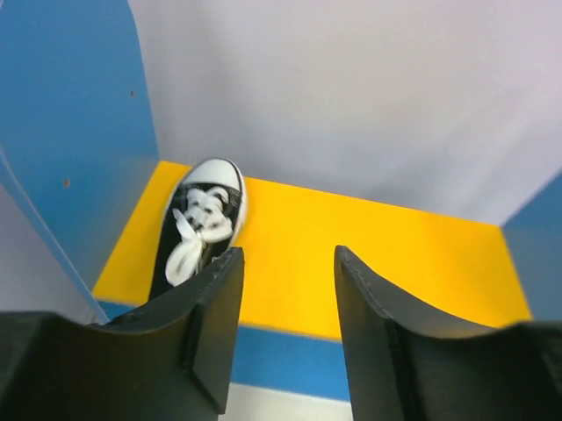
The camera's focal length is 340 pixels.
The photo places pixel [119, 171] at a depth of 35.3cm.
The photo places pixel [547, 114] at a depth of 46.0cm.
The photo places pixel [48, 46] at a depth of 22.5cm.
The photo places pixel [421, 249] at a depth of 43.9cm.
